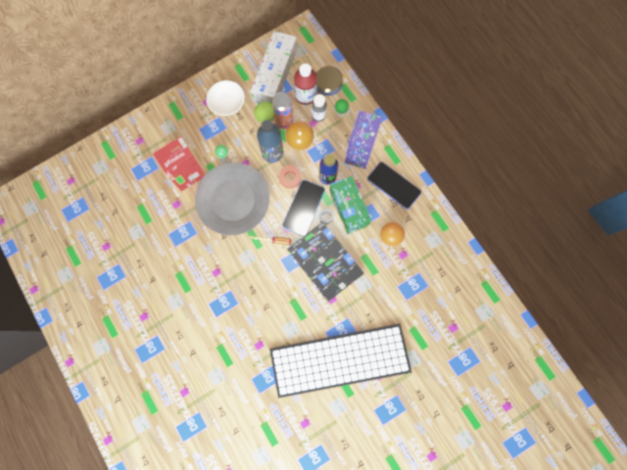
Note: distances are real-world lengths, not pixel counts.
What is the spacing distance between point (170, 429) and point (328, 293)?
0.551 metres

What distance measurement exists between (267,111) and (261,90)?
62mm

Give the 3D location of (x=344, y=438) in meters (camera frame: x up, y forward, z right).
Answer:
(-0.526, 1.250, 0.079)

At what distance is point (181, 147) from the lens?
1.233 metres

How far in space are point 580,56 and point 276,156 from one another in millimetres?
1838

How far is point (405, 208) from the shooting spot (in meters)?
1.371

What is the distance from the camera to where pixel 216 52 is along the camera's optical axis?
1.589 meters

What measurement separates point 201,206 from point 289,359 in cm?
49.5

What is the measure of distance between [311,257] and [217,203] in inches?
12.42

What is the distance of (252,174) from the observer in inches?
54.37

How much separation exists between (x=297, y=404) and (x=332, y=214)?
0.520m

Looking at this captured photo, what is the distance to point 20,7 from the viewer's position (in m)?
1.038

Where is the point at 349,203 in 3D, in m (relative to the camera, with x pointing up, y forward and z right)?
(0.086, 1.304, 0.095)

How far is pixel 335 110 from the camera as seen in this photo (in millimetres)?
1419

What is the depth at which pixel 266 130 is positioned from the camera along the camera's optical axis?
1.226m

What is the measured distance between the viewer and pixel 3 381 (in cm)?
204.6

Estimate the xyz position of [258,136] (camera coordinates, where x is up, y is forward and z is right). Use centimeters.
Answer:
(26.3, 127.4, -14.8)

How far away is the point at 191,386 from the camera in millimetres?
1272
